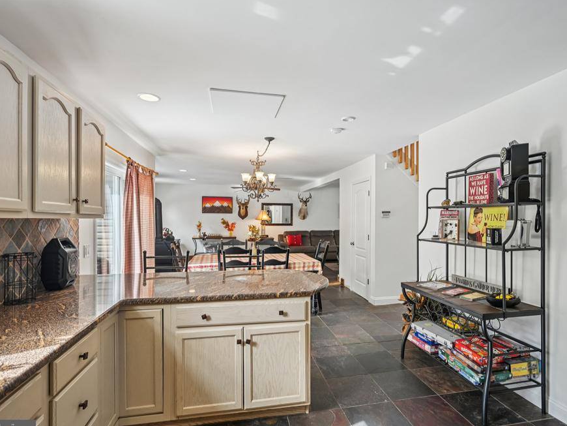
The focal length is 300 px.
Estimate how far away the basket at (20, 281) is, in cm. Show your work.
Endpoints: (19, 252), (19, 304)
Physical size ≈ 29.9 cm
Apparent size = 304 − 252 = 52 px
Distance from the camera = focal length × physical size / apparent size = 300 × 29.9 / 52 = 172.5 cm
